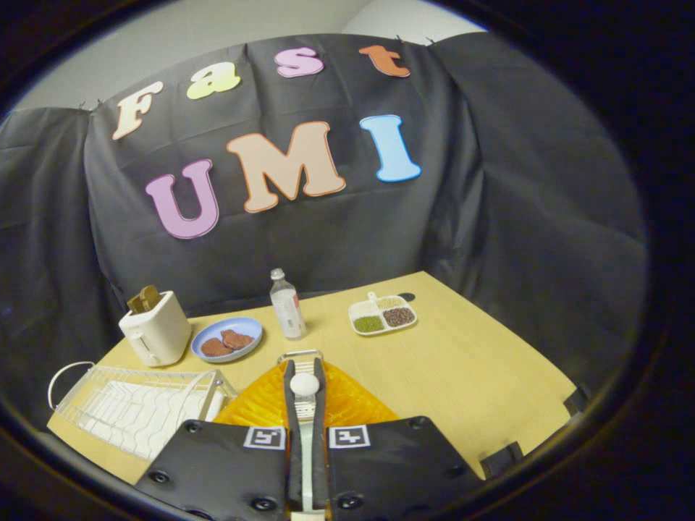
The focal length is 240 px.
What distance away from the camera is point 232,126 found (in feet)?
2.082

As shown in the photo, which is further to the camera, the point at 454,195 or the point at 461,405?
the point at 454,195

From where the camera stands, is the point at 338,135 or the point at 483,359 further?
the point at 338,135

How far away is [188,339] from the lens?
53.0cm

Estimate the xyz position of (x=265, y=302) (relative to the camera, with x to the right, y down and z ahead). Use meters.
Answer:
(-0.302, 0.178, 0.831)

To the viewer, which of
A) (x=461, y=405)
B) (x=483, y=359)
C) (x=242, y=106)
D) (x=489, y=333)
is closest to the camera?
(x=461, y=405)

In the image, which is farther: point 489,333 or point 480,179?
point 480,179

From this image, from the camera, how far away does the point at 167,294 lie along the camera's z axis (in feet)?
1.709

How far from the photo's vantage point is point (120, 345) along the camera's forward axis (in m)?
0.519

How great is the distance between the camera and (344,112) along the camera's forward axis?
695 millimetres

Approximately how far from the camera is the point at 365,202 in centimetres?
78.8

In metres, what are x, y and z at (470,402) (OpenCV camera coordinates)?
(0.212, 0.250, 0.272)

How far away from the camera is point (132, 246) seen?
65.6 centimetres

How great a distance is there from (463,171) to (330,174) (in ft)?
1.670

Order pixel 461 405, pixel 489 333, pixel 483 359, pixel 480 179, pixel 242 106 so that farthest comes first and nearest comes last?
1. pixel 480 179
2. pixel 242 106
3. pixel 489 333
4. pixel 483 359
5. pixel 461 405

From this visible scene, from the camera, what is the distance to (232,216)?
28.54 inches

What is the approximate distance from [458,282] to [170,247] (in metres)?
1.121

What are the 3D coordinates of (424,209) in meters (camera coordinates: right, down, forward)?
(0.277, -0.205, 0.792)

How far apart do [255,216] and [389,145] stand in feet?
1.811

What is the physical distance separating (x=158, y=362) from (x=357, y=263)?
2.358ft

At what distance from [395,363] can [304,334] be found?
238 millimetres

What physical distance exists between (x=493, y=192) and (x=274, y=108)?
891 mm

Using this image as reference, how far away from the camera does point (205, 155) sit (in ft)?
2.111
